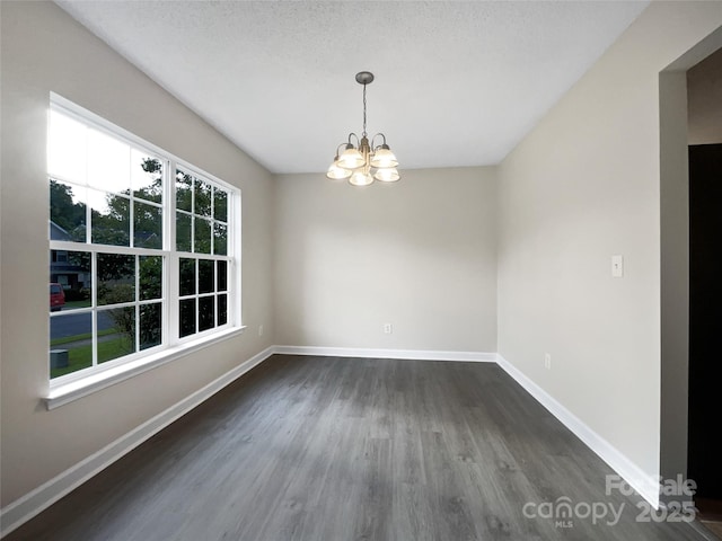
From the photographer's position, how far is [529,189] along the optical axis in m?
3.08

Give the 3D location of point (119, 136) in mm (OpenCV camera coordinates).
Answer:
(-1679, -927, 2111)

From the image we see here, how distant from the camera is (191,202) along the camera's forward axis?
9.48 feet

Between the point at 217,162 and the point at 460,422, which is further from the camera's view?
the point at 217,162

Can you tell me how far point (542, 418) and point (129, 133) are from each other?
3810 mm

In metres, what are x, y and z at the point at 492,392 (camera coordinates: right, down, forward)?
(1.32, 1.23, 3.06)

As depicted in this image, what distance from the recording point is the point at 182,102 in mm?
2559

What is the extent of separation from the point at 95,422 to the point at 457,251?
3894 millimetres

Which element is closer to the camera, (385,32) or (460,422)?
(385,32)

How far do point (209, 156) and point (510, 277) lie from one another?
354 cm

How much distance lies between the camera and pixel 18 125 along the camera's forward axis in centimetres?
147

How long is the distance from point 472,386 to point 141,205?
11.4 ft

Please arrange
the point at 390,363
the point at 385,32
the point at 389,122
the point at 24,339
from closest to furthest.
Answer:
the point at 24,339, the point at 385,32, the point at 389,122, the point at 390,363

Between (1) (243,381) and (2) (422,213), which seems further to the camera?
(2) (422,213)

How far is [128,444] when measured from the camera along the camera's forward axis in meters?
2.04

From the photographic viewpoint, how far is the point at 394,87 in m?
2.32

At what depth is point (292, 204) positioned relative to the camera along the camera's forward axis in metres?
4.45

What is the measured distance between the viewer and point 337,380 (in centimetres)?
338

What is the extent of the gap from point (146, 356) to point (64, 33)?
6.82 feet

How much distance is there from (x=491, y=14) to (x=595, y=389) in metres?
2.41

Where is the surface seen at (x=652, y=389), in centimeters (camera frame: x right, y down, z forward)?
(151, 62, 158)

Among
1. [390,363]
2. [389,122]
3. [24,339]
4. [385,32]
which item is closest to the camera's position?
[24,339]

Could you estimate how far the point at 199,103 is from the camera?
8.44 feet
